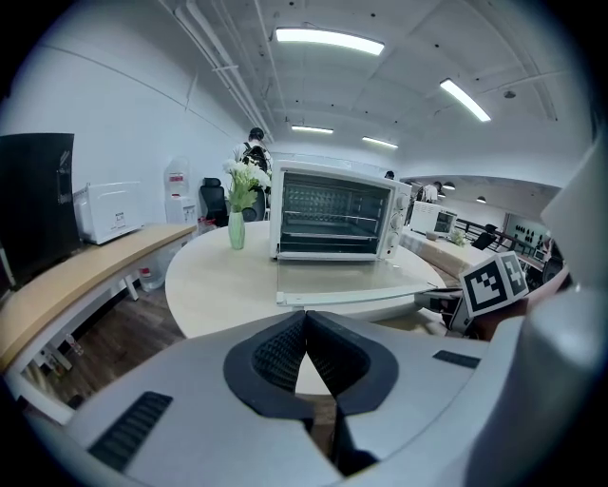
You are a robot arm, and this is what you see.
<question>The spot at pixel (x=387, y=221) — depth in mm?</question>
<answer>About 419mm from the camera.</answer>
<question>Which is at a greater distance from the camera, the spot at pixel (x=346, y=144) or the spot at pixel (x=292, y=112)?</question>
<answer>The spot at pixel (x=346, y=144) is farther.</answer>
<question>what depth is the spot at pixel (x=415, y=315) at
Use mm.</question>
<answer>Maybe 273mm.</answer>
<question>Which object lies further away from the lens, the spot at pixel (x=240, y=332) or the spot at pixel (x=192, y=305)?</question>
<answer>The spot at pixel (x=192, y=305), it's more distant.</answer>
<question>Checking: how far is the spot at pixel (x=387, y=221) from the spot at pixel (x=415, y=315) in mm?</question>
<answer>Close to 283mm.</answer>
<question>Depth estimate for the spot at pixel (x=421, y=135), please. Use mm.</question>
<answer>The camera is 4088mm from the spot at pixel (x=421, y=135).</answer>
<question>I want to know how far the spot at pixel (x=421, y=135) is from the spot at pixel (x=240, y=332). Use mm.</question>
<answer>That's roughly 7643mm.</answer>
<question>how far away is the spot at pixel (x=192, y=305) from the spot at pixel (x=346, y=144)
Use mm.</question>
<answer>Best guess: 6830mm.</answer>
